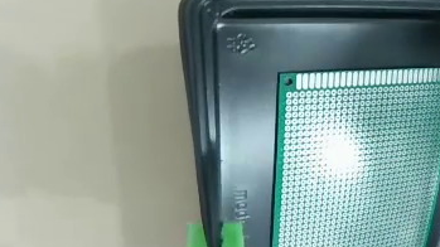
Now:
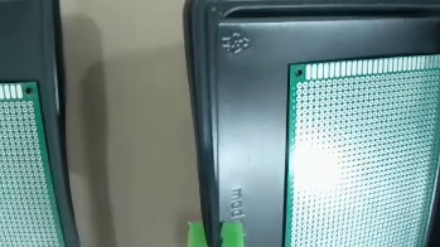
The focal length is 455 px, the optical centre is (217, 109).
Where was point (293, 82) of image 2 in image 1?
moved
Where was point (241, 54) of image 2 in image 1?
moved
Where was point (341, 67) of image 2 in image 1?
moved
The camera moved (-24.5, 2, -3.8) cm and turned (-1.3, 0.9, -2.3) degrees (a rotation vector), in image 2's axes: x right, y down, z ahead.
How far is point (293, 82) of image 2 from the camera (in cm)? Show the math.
Same point in image 1: it moved, so can't triangulate
Estimated depth: about 15.0 cm
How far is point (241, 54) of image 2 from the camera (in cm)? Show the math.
Same point in image 1: it moved, so can't triangulate
Estimated depth: about 14.2 cm
